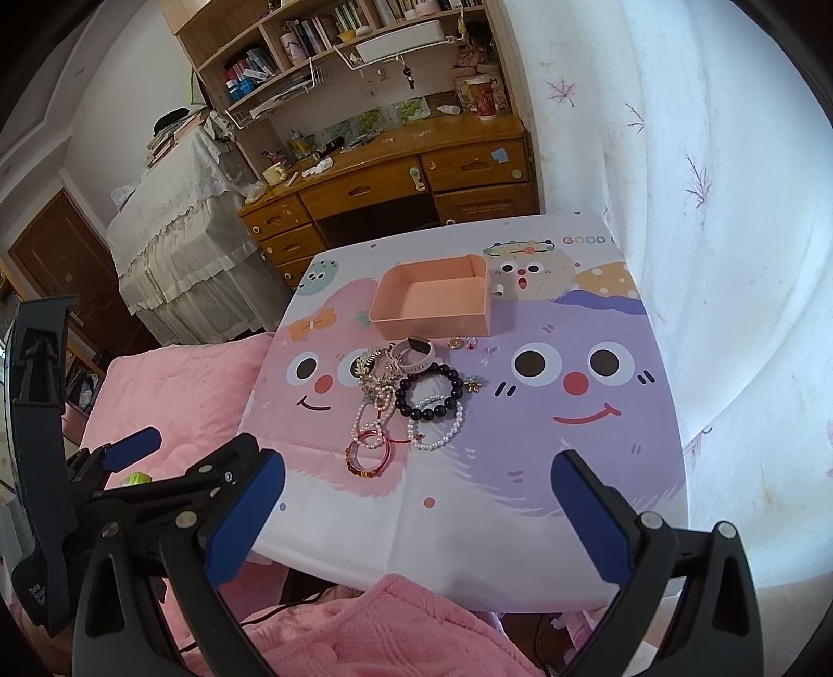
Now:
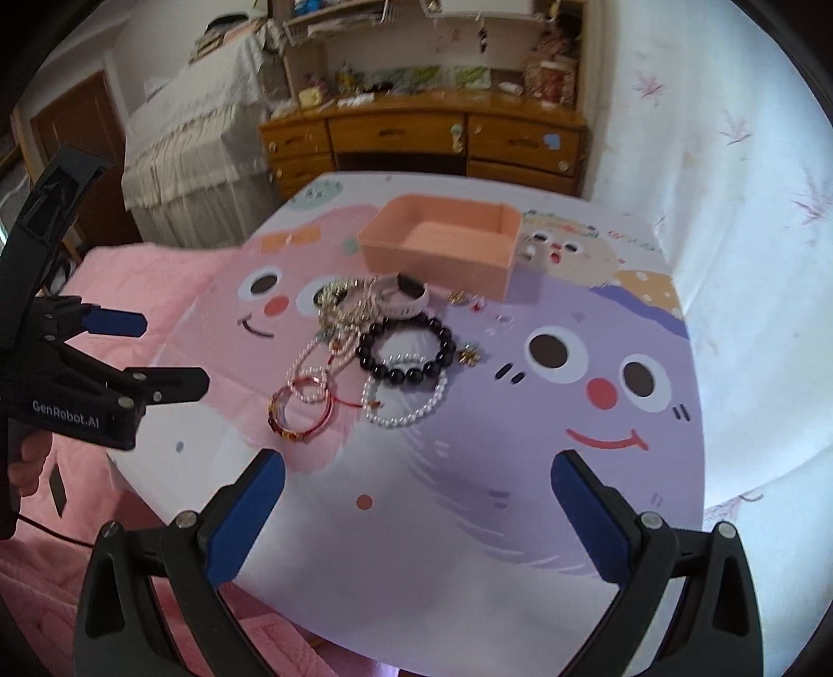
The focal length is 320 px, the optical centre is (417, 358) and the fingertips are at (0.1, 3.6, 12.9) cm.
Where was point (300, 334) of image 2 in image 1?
[350, 400]
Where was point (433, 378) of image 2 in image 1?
[453, 408]
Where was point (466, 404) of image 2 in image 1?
[479, 420]
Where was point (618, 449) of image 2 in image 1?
[595, 421]
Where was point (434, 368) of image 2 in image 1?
[451, 401]
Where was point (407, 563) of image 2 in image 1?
[467, 534]
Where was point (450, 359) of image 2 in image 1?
[460, 391]
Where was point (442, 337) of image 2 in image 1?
[451, 377]
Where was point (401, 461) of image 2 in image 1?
[446, 469]
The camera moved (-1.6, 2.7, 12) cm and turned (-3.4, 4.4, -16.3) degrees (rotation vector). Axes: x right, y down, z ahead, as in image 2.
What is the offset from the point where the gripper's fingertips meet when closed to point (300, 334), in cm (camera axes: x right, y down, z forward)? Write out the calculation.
Match in image 1: (350, 400)
Lens distortion: too large to triangulate
Depth by eye ≈ 33.2 cm
Right of the camera ≈ -12.8 cm
Down from the camera ≈ -2.7 cm
Offset = (right, down, depth) - fingertips = (-12.8, -2.7, 33.2) - (0.1, 3.6, 12.9) = (-12.9, -6.3, 20.3) cm
Would the fingertips close on that exact spot? no
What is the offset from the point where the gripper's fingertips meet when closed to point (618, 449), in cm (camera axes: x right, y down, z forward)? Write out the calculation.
Match in image 1: (595, 421)
Lens distortion: too large to triangulate
Depth by eye ≈ 23.0 cm
Right of the camera ≈ 17.4 cm
Down from the camera ≈ 7.9 cm
Offset = (right, down, depth) - fingertips = (17.4, 7.9, 23.0) - (0.1, 3.6, 12.9) = (17.3, 4.3, 10.1) cm
Would the fingertips close on that exact spot? no
